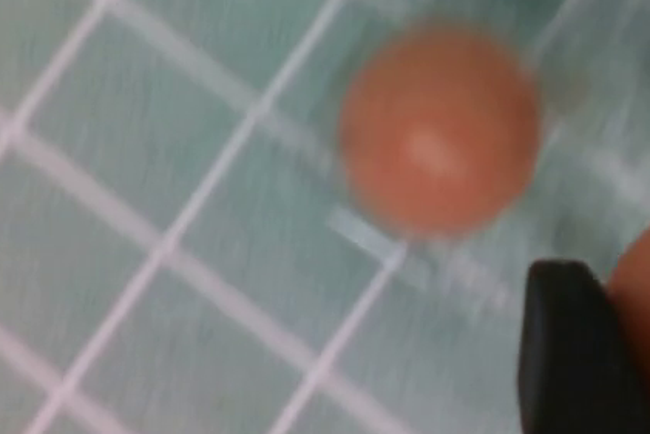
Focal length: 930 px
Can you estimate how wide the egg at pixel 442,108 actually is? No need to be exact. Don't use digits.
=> Forty-four millimetres.
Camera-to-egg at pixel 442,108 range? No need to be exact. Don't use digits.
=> One hundred eighty millimetres.
